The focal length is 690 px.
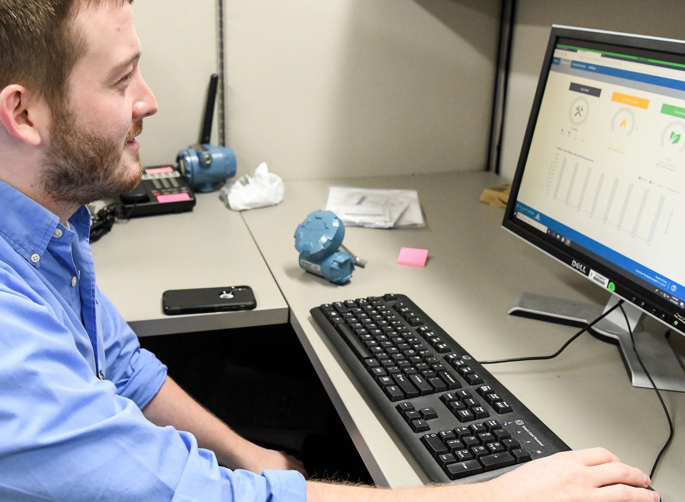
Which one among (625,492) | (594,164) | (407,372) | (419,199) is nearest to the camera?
(625,492)

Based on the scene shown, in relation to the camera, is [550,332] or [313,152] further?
[313,152]

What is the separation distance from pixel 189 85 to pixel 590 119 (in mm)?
1030

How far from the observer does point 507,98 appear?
6.28 ft

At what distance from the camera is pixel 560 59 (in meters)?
1.12

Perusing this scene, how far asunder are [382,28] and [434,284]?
87 centimetres

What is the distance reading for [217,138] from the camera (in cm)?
178

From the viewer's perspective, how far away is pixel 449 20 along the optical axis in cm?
184

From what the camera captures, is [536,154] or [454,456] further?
[536,154]

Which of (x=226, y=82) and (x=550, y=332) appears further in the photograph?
(x=226, y=82)

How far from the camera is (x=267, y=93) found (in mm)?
1771

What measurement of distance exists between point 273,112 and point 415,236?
0.58m

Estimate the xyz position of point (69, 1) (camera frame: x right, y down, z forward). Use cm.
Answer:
(-29, -26, 72)

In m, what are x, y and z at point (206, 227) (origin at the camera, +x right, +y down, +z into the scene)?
(-0.29, -0.05, 1.47)

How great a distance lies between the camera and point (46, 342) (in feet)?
2.06

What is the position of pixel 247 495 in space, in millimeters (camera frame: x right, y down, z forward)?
(-93, 240, 673)

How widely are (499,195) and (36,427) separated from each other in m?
1.29

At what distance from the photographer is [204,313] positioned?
1084mm

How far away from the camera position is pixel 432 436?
76 cm

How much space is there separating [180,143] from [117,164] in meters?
0.97

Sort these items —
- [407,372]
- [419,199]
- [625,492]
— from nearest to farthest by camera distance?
1. [625,492]
2. [407,372]
3. [419,199]

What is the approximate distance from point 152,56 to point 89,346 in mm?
1040

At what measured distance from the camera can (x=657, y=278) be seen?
3.01 ft
